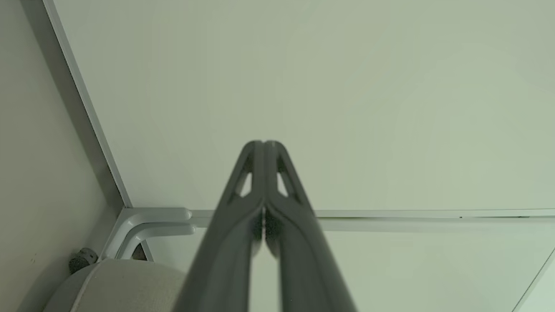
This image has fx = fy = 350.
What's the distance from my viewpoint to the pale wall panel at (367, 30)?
62.1 centimetres or so.
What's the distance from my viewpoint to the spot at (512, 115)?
71.5 centimetres or so.
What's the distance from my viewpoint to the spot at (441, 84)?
68.0 centimetres or so.
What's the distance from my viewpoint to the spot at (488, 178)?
83.2 centimetres or so.
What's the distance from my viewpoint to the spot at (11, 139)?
60.1 centimetres or so.
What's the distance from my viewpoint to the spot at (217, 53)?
65.4 centimetres or so.
